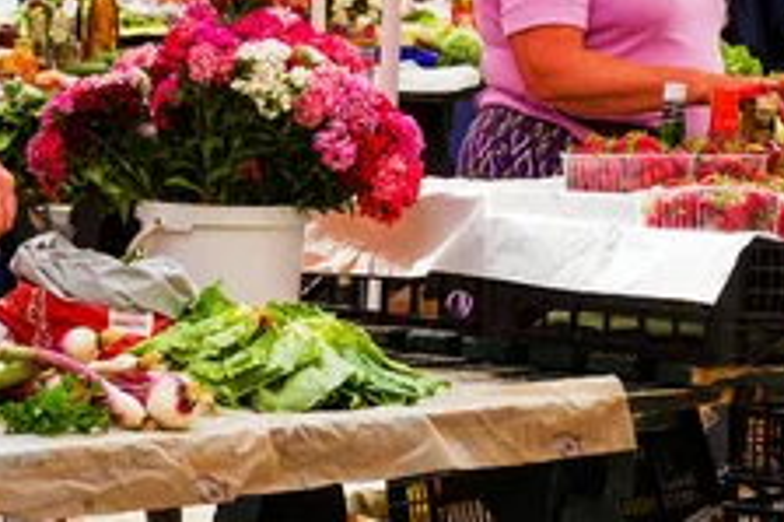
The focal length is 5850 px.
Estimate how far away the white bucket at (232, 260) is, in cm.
949.5
